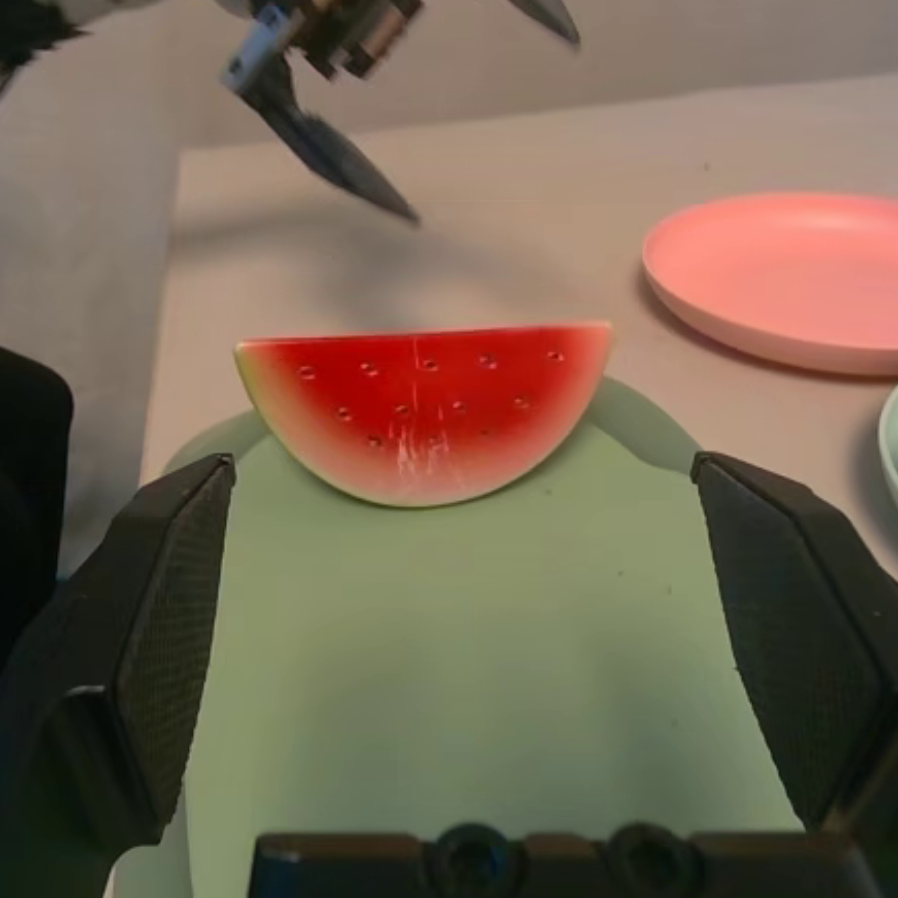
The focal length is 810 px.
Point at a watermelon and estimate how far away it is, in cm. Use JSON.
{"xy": [427, 406], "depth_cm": 29.8}
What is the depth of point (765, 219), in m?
0.488
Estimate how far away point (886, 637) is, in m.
0.083
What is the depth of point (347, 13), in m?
0.302
